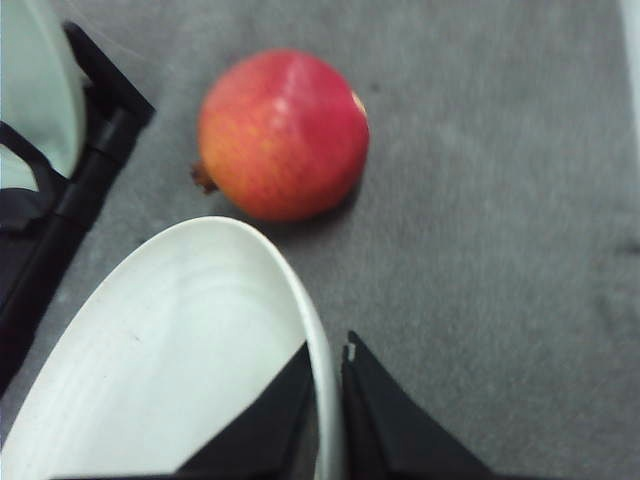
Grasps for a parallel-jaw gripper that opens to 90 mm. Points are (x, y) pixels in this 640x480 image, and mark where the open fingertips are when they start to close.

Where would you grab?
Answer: [[209, 194], [369, 91]]

